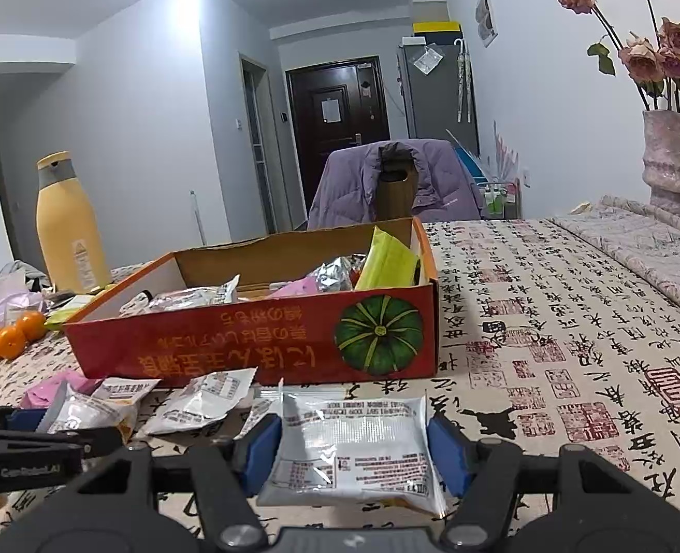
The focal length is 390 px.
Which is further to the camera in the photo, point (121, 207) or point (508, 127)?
point (121, 207)

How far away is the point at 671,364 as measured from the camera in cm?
20.8

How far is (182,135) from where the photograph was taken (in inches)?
105.85

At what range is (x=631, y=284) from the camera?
0.357m

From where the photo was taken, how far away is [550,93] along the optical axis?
50.61 inches

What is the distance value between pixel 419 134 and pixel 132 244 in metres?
2.566

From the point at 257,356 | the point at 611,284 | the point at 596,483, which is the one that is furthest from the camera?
the point at 611,284

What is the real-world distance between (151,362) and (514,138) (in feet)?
7.008

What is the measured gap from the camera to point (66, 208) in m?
0.619

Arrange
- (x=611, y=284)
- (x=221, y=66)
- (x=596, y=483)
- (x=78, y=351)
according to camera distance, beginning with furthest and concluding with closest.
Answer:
1. (x=221, y=66)
2. (x=611, y=284)
3. (x=78, y=351)
4. (x=596, y=483)

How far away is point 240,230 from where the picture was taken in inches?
123.27

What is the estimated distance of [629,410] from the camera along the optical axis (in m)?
0.180

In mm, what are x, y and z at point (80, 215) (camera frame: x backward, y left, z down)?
(-646, 521, -143)

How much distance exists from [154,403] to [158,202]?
300.9 centimetres

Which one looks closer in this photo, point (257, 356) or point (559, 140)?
point (257, 356)

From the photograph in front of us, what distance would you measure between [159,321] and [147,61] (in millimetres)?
3229

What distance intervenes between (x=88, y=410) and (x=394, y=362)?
21.5cm

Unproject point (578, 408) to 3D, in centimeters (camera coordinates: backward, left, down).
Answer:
(-19.5, -14.8, 7.7)

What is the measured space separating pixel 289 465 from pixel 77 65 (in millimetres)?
4008

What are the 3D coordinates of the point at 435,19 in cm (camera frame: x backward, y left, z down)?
(-310.6, -88.7, -257.8)

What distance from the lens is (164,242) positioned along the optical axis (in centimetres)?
298.2

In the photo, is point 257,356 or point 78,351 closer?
point 257,356

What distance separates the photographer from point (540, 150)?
1.523m
